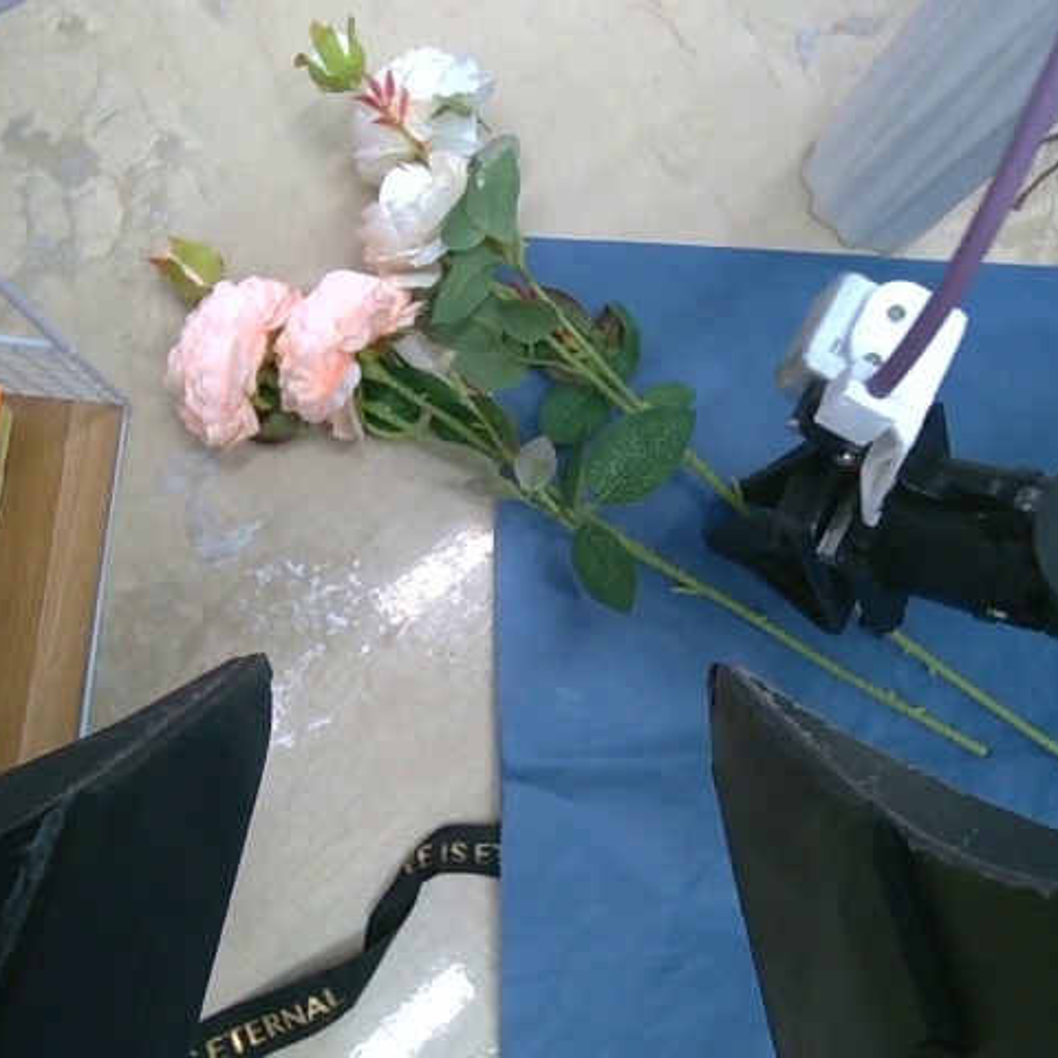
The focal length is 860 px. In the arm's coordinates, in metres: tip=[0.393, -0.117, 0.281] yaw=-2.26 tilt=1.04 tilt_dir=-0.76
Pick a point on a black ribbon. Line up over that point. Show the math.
Black ribbon: at (267, 1023)
Spot straight below the gripper: (446, 696)
Gap right in the picture ≈ -0.075 m
Gap up in the picture ≈ -0.141 m
Picture right, in the arm's axes = (cos(yaw), sin(yaw)) = (cos(-2.26), sin(-2.26)) = (-0.636, -0.772)
Picture up, in the arm's axes = (-sin(yaw), cos(yaw)) = (0.772, -0.636)
Move = gap right * picture right + gap up * picture up = -0.075 * (-0.636, -0.772) + (-0.141) * (0.772, -0.636) = (-0.061, 0.148) m
New position = tip + move = (0.393, -0.117) + (-0.061, 0.148) = (0.332, 0.031) m
Distance to move = sqrt((-0.061)^2 + 0.148^2) = 0.160 m
Already lined up (within 0.02 m)? 0.160 >= 0.02, so no
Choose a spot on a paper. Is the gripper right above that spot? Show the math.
Paper: at (624, 957)
Spot straight below the gripper: (446, 696)
Gap right in the picture ≈ 0.084 m
Gap up in the picture ≈ -0.120 m
Picture right, in the arm's axes = (cos(yaw), sin(yaw)) = (cos(-2.26), sin(-2.26)) = (-0.636, -0.772)
Picture up, in the arm's axes = (-sin(yaw), cos(yaw)) = (0.772, -0.636)
Move = gap right * picture right + gap up * picture up = 0.084 * (-0.636, -0.772) + (-0.120) * (0.772, -0.636) = (-0.146, 0.011) m
New position = tip + move = (0.393, -0.117) + (-0.146, 0.011) = (0.247, -0.106) m
Distance to move = sqrt((-0.146)^2 + 0.011^2) = 0.146 m
Lined up (within 0.02 m)? 0.146 >= 0.02, so no
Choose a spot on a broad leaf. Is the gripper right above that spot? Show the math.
Broad leaf: at (640, 450)
Spot straight below the gripper: (446, 696)
Gap right in the picture ≈ 0.074 m
Gap up in the picture ≈ 0.096 m
Picture right, in the arm's axes = (cos(yaw), sin(yaw)) = (cos(-2.26), sin(-2.26)) = (-0.636, -0.772)
Picture up, in the arm's axes = (-sin(yaw), cos(yaw)) = (0.772, -0.636)
Move = gap right * picture right + gap up * picture up = 0.074 * (-0.636, -0.772) + 0.096 * (0.772, -0.636) = (0.027, -0.118) m
New position = tip + move = (0.393, -0.117) + (0.027, -0.118) = (0.420, -0.235) m
Distance to move = sqrt(0.027^2 + (-0.118)^2) = 0.121 m
Lined up (within 0.02 m)? 0.121 >= 0.02, so no
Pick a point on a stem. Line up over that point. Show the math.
Stem: at (924, 655)
Spot straight below the gripper: (446, 696)
Gap right in the picture ≈ 0.244 m
Gap up in the picture ≈ 0.021 m
Picture right, in the arm's axes = (cos(yaw), sin(yaw)) = (cos(-2.26), sin(-2.26)) = (-0.636, -0.772)
Picture up, in the arm's axes = (-sin(yaw), cos(yaw)) = (0.772, -0.636)
Move = gap right * picture right + gap up * picture up = 0.244 * (-0.636, -0.772) + 0.021 * (0.772, -0.636) = (-0.139, -0.202) m
New position = tip + move = (0.393, -0.117) + (-0.139, -0.202) = (0.254, -0.319) m
Distance to move = sqrt((-0.139)^2 + (-0.202)^2) = 0.245 m
Already lined up (within 0.02 m)? 0.245 >= 0.02, so no
